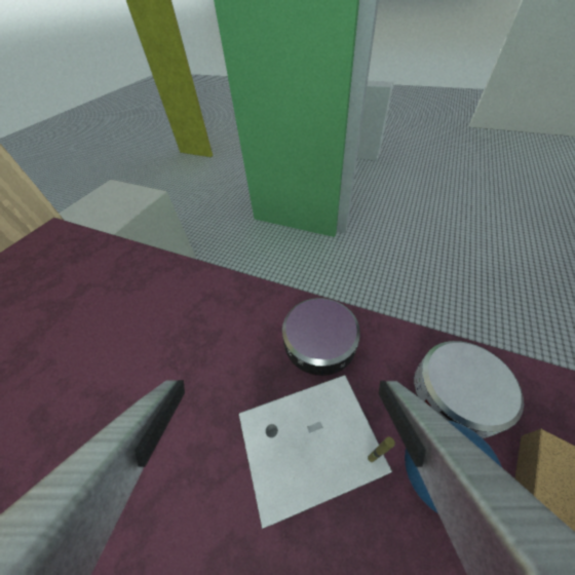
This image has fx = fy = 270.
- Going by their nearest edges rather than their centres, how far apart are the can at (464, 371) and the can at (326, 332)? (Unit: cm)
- 6 centimetres
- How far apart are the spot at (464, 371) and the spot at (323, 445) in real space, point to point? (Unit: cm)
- 15 centimetres
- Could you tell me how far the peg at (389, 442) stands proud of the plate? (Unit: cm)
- 6 centimetres
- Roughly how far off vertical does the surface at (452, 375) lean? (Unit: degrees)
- 90 deg
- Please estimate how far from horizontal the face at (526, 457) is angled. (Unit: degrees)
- 90 deg
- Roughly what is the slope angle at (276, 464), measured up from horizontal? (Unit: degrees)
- 0 deg
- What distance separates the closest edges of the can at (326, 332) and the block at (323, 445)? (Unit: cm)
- 2 centimetres
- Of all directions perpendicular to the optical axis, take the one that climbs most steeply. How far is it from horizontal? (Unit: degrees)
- 40 deg
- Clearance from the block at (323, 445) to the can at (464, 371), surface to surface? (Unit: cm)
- 7 centimetres
